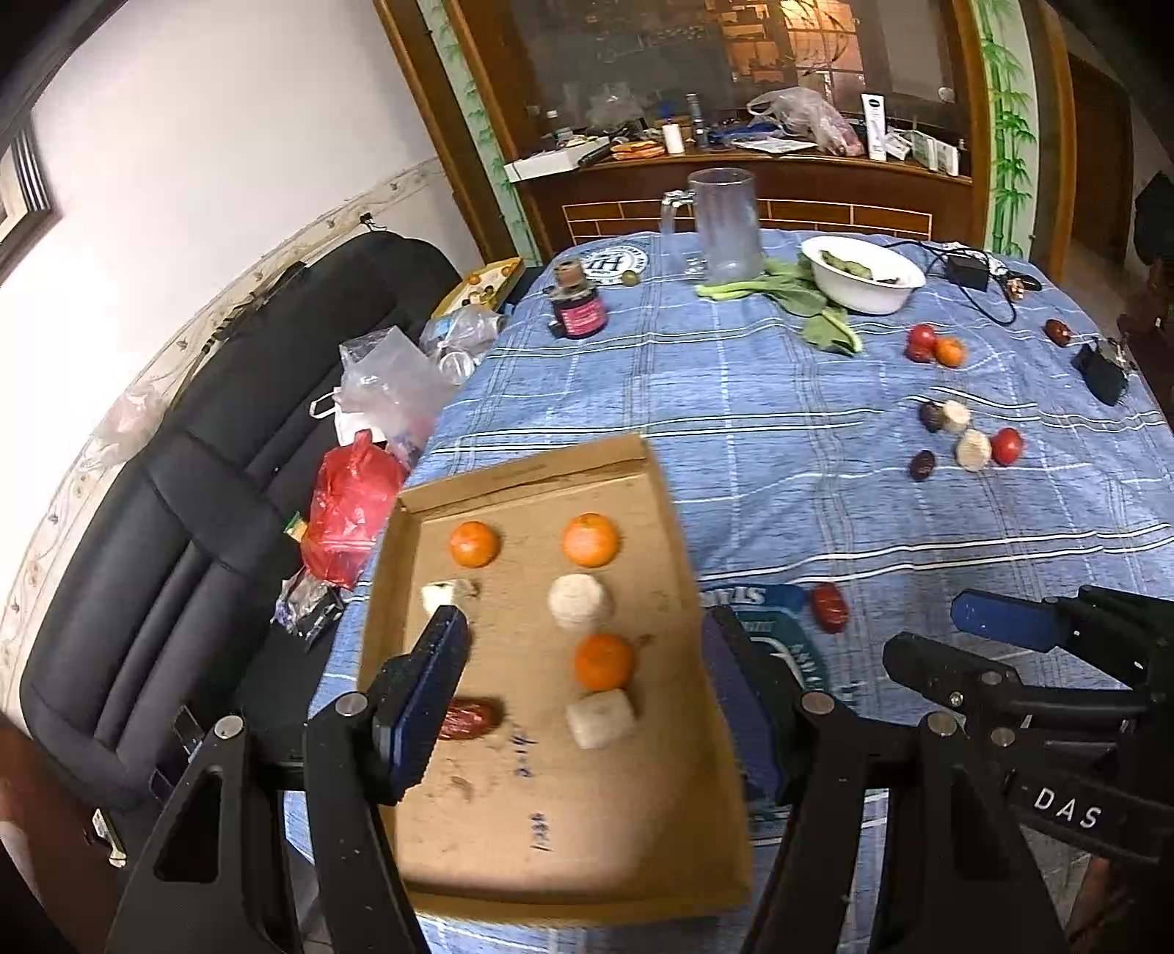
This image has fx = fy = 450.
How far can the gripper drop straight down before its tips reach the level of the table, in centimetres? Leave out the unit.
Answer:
14.3
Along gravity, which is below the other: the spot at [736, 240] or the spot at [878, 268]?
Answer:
spot at [878, 268]
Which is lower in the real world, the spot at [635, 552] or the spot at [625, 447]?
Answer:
spot at [635, 552]
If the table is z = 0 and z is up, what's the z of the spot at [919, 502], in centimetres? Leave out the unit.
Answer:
0.0
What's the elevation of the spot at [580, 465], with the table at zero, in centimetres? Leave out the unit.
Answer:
2.2
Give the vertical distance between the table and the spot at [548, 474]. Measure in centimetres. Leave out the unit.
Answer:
2.0
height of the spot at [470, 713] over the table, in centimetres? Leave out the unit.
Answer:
3.0
